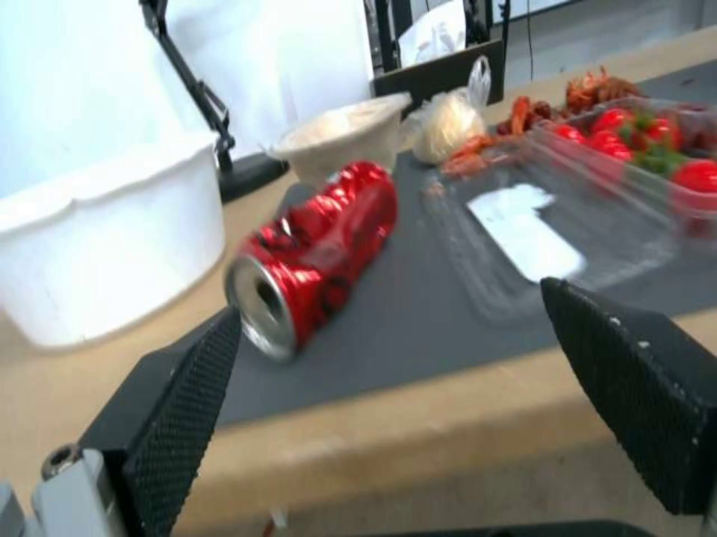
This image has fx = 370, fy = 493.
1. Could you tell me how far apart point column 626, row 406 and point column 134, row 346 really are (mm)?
My estimate is 328 mm.
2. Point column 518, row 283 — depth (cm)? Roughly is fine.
Depth: 22 cm.
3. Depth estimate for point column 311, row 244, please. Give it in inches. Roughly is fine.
I'd estimate 9 in.
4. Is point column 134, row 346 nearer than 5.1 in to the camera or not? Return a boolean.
false
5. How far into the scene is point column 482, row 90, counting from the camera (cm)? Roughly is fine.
I'd estimate 50 cm.
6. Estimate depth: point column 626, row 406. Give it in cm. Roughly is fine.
It's 8 cm away.
